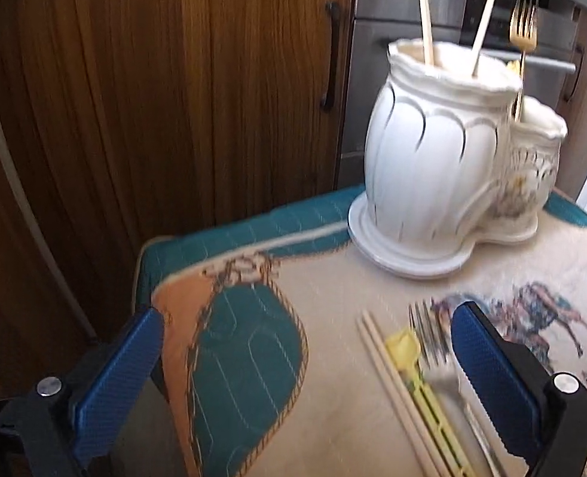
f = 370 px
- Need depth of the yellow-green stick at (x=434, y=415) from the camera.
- 0.180 m.
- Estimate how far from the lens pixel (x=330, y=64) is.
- 0.428 m.
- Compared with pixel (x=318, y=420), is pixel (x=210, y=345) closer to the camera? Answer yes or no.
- No.
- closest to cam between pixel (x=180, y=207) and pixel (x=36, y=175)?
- Pixel (x=36, y=175).
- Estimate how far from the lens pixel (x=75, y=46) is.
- 0.316 m.
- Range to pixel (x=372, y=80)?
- 0.483 m.
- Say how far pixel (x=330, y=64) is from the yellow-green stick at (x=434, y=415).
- 0.406 m.
